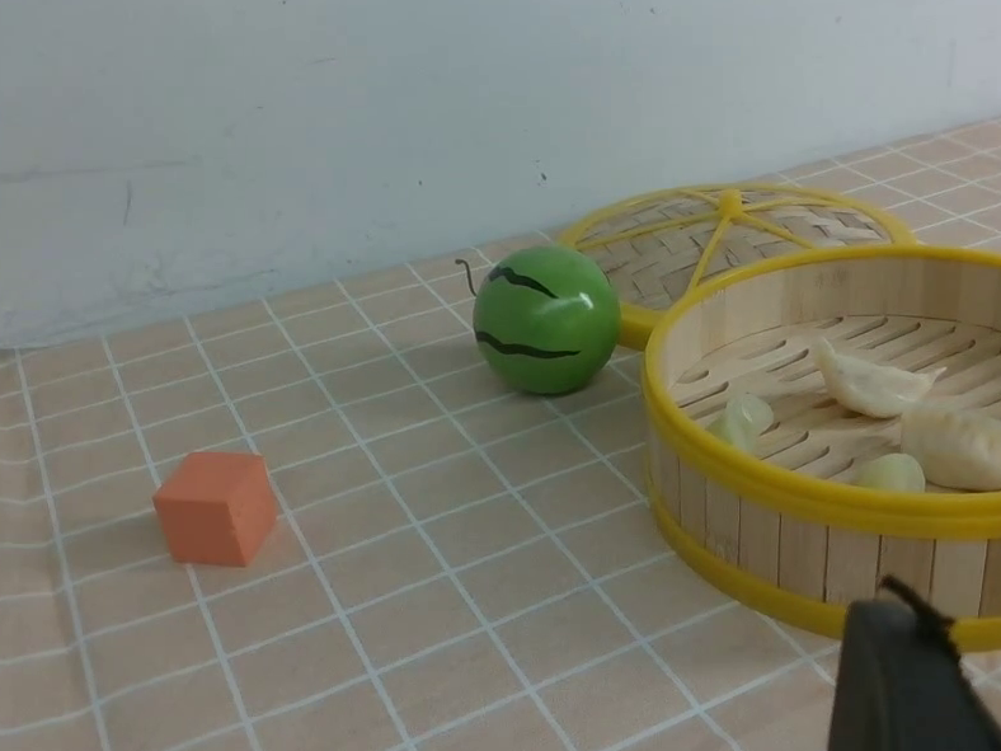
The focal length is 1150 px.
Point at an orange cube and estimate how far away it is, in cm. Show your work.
Position in the image: (216, 497)
Edge pixels: (155, 509), (276, 509)
Span in pixels = 276 − 155 = 121 px
Real span ≈ 5.2 cm
Depth = focal length × real span ÷ span in pixels = 1150 × 5.2 ÷ 121 = 49.4 cm
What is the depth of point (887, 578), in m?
0.408
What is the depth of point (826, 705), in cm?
40.4
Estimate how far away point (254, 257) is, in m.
0.730
